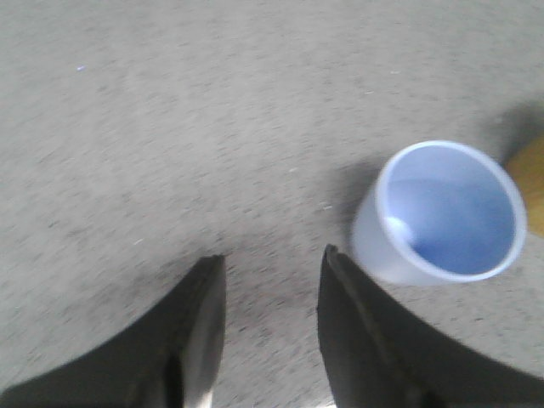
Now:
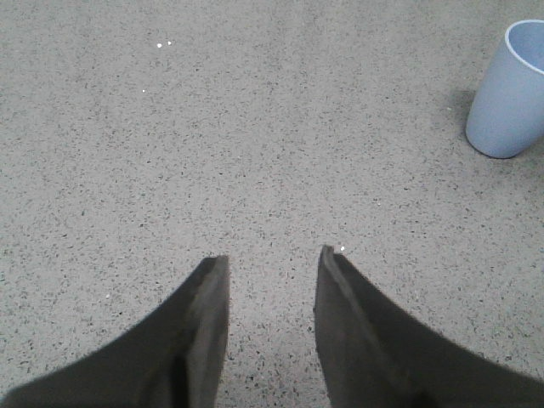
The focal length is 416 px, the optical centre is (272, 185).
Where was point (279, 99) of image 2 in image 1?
[95, 258]
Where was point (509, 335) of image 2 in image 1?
out of view
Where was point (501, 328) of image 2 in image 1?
out of view
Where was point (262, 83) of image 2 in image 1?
[65, 234]
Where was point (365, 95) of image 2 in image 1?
[218, 215]
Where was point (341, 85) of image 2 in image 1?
[182, 204]
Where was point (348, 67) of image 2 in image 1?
[188, 166]
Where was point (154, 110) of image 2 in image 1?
out of view
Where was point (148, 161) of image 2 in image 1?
out of view
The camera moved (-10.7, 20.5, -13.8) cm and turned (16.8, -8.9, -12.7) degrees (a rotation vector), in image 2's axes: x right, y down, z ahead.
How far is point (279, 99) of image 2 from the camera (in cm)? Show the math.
Match in image 1: (95, 258)
Lens distortion: small
With the camera's turn undone = (95, 258) rotated by (-16.8, 8.9, 12.7) degrees = (130, 349)
Parallax in y = 349 - 99 = 250 px
Pixels from centre = 349 - 185 = 164 px
Depth = (focal length * move down - pixels from centre * move ahead) / parallax = (416 * 20.5 - 164 * (-13.8)) / 250 = (8528 - (-2263.2)) / 250 = 10791.2 / 250 = 43.2 cm
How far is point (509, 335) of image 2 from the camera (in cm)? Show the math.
Match in image 1: out of view, so can't triangulate
Depth ≈ 30.0 cm
